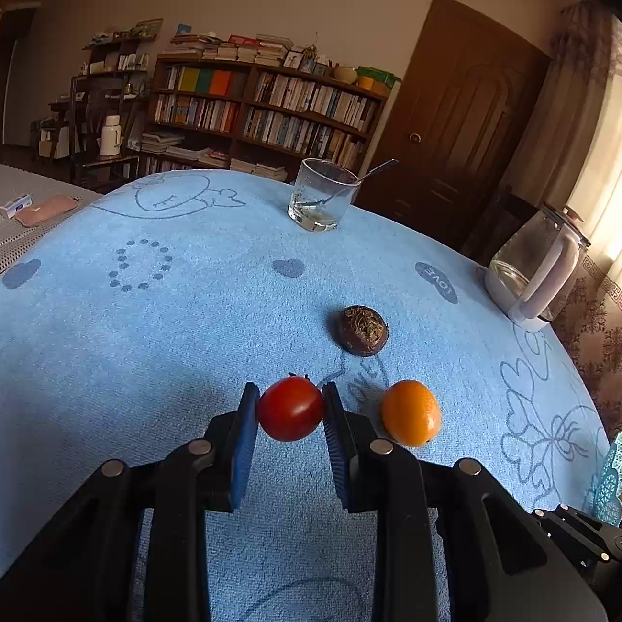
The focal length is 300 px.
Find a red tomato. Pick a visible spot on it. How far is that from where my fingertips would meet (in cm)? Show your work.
Where the fingertips would meet: at (290, 392), depth ≈ 13.1 cm
Red tomato: at (289, 411), depth ≈ 10.6 cm
Ahead = object depth - fingertip depth = 10.6 - 13.1 = -2.5 cm
Right of the fingertips ≈ 0.0 cm
Down from the fingertips ≈ 0.1 cm
Total distance = √(ahead² + right² + down²) = √((-2.5)² + 0.0² + 0.1²) = 2.5 cm
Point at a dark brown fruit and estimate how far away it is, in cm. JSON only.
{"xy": [363, 331], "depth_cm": 20.7}
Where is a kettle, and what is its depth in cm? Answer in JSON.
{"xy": [111, 132], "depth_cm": 119.3}
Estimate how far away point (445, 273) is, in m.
0.379
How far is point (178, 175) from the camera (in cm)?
34.9
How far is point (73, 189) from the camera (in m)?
0.942
